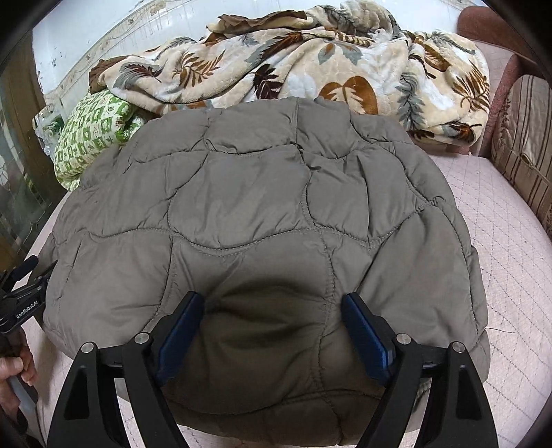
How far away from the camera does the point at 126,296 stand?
113mm

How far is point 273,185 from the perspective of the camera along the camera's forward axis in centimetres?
14.7

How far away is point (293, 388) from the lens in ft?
0.264

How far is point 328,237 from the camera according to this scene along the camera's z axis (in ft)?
0.400

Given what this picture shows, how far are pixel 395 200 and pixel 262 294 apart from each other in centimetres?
11.2

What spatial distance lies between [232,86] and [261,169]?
0.302 meters

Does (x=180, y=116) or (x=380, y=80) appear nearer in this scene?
(x=180, y=116)

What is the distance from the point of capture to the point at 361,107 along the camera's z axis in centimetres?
28.8

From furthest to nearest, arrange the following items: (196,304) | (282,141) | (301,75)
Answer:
(301,75) > (282,141) > (196,304)

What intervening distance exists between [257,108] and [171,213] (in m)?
0.141

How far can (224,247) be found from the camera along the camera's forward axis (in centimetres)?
12.7

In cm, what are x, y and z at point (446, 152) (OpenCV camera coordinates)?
(36.6, -18.0, 30.7)

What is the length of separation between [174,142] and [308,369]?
0.222 m

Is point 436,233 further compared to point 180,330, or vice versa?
point 436,233

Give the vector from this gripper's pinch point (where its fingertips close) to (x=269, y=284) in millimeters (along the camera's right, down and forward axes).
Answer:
(-2, -12, -20)

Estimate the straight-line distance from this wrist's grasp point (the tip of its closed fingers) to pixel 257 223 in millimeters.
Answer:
46

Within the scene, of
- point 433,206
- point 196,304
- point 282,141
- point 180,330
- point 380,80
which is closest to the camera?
point 180,330

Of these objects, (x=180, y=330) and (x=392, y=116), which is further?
(x=392, y=116)

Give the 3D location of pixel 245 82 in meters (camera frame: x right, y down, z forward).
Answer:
(-0.051, -0.291, 0.318)

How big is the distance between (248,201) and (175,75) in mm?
399

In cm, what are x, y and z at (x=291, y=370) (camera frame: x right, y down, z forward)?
(0.9, 6.2, 8.4)

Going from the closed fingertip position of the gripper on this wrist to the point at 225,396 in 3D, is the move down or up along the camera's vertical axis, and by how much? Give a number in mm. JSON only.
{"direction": "down", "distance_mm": 37}

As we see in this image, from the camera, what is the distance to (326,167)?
0.530 ft

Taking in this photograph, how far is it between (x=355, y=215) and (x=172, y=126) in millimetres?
210

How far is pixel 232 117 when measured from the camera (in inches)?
7.56

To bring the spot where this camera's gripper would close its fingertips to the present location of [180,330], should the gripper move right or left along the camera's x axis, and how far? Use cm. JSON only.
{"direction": "left", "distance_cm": 3.8}

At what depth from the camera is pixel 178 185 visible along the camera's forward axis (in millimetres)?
160
